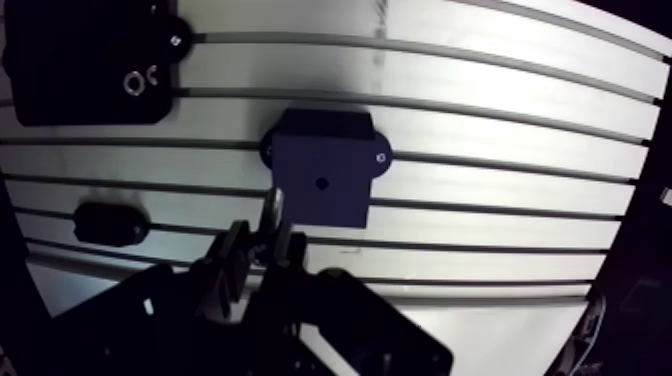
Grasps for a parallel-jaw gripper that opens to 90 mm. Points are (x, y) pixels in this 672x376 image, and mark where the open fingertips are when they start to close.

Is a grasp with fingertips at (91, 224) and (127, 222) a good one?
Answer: No

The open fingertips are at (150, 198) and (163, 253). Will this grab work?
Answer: No

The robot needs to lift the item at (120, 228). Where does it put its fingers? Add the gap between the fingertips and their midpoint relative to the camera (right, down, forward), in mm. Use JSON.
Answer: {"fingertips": [[104, 193], [117, 250]], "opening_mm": 77, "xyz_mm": [-253, 29, 386]}

